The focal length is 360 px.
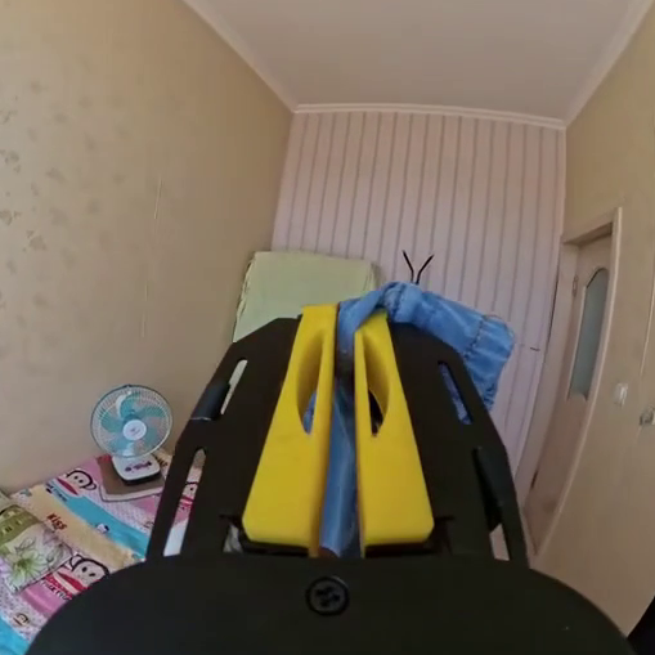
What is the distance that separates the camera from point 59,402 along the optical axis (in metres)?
1.309

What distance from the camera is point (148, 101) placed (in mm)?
1420

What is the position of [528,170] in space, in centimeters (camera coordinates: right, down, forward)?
(153.0, -119.5, 234.6)

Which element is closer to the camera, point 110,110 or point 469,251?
point 110,110

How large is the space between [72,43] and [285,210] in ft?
6.728

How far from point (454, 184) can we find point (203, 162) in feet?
5.892

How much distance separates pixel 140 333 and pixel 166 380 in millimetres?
371

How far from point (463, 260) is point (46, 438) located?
2725mm

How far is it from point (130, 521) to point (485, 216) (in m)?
2.823

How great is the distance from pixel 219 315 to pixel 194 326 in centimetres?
25.8

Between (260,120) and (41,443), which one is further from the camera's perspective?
(260,120)

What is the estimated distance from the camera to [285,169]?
2849 mm

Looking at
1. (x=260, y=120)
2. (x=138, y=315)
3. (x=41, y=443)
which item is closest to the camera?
(x=41, y=443)

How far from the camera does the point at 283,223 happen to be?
2.878 metres

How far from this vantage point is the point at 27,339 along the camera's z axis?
1.127m

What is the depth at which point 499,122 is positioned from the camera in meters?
2.365

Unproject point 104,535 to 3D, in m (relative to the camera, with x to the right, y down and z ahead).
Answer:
(-0.835, 0.777, 1.081)

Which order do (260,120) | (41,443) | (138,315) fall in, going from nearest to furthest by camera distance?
(41,443)
(138,315)
(260,120)

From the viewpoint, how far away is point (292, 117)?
2804 mm

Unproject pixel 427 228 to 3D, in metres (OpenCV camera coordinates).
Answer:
(0.748, -0.738, 2.575)

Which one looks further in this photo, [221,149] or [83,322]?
[221,149]

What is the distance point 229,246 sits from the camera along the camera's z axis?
239.3 centimetres

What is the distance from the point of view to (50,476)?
126.2 cm
